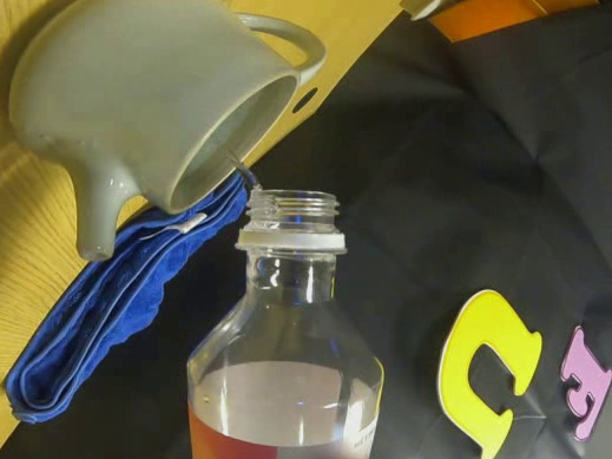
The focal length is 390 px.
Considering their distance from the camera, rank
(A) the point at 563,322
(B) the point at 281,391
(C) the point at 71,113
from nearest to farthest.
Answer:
(C) the point at 71,113, (B) the point at 281,391, (A) the point at 563,322

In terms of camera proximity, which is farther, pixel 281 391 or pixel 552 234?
pixel 552 234

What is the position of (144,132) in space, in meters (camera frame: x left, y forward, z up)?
(0.031, 0.069, 0.023)

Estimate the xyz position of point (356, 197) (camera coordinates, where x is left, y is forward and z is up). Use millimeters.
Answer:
(-88, 659, 65)

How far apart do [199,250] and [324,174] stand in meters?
0.263

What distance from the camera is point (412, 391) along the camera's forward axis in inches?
21.86

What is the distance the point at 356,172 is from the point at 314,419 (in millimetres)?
627

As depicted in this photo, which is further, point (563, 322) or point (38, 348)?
point (563, 322)

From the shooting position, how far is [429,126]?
29.60 inches

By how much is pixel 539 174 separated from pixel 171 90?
0.956 m

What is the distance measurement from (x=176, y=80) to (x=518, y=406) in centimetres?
89.3

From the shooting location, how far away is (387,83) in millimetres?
726

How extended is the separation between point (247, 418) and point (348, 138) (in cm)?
67.4

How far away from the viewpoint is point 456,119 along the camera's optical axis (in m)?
0.762

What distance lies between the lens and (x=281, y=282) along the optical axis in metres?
0.101

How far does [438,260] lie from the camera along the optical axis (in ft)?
2.234

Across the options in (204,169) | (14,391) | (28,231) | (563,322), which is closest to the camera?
(204,169)

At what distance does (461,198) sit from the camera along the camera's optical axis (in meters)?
0.757

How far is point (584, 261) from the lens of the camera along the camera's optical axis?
834mm

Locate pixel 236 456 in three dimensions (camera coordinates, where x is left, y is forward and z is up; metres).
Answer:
(0.018, 0.083, -0.068)

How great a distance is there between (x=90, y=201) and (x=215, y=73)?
0.040 meters

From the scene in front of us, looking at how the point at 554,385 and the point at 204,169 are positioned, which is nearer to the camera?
the point at 204,169

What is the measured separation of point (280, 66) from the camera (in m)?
0.083
